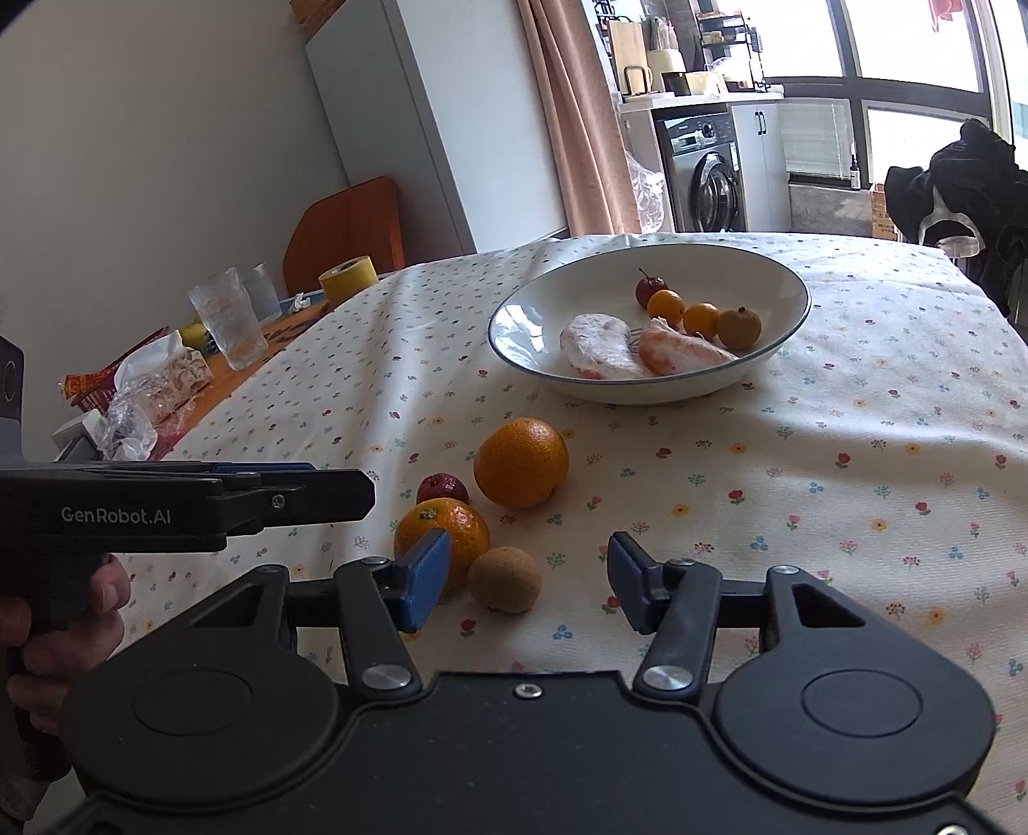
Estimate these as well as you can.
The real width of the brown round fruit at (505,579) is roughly 2.7 cm.
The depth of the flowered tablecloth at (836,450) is 18.5 cm.
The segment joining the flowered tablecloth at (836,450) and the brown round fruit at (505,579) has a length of 15.6 cm.
